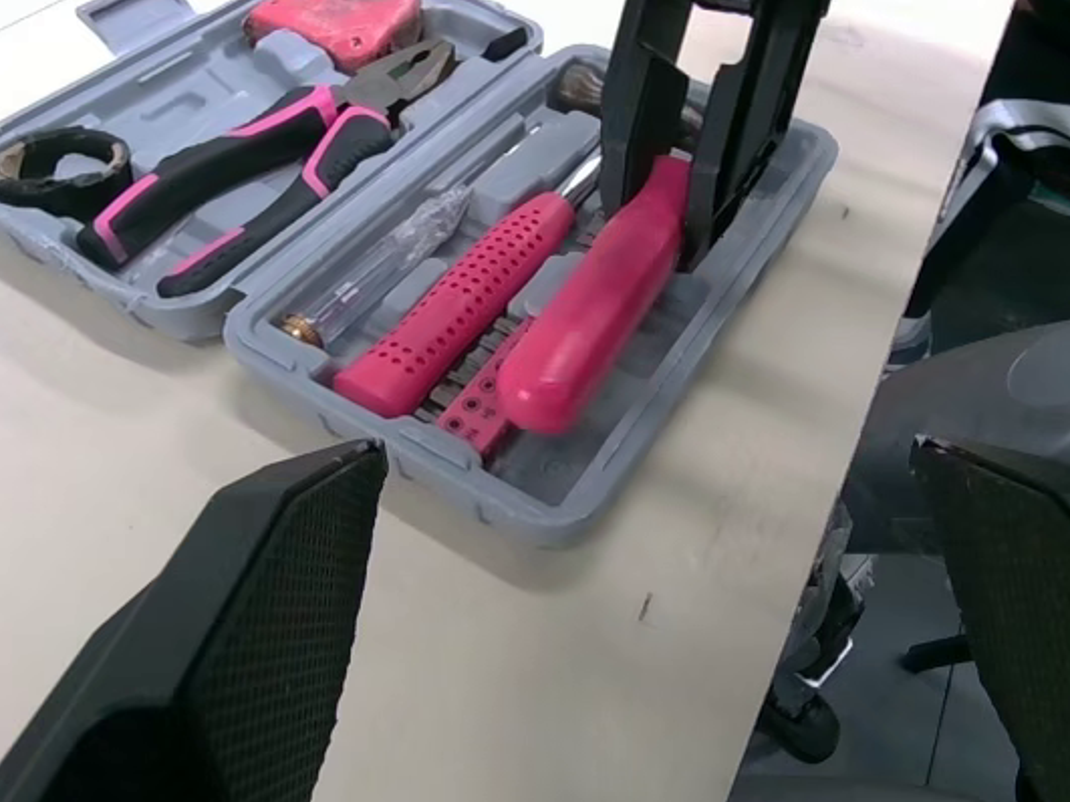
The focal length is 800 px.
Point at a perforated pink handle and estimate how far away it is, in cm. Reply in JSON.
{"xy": [387, 381], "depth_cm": 20.7}
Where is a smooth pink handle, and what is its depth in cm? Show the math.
Position in the image: (555, 371)
Edge pixels: (573, 274), (639, 320)
Size in pixels = sqrt((639 - 573)^2 + (320 - 274)^2) = 80 px
Real size ≈ 2.0 cm
Distance = focal length * real size / size in pixels = 800 * 2.0 / 80 = 20.0 cm
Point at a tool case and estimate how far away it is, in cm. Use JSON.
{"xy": [186, 79], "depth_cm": 29.5}
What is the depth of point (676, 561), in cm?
19.4
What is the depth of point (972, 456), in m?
0.09
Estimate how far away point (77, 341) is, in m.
0.23
